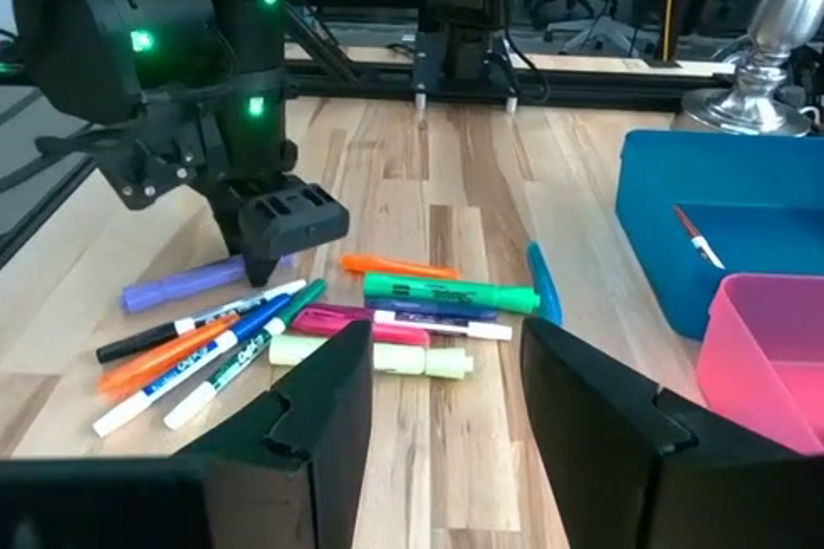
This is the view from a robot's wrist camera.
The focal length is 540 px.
**Question:** left/right distance from the fingertips to the purple marker at x=150, y=294
In cm, please. Round it. Leave out the unit. Positive means right.
**Answer:** -18

**Question:** Determine if the end effector, advanced 40 centimetres along its pointing direction, would still be short of the purple marker at x=150, y=294. Yes or no?
**Answer:** no

**Question:** How far should the end effector advance along its axis to be level with the green marker at x=385, y=286? In cm, please. Round it. Leave out the unit.
**Answer:** 25

**Question:** I'm aiming for the green marker at x=385, y=286: left or right from here?
**Answer:** left

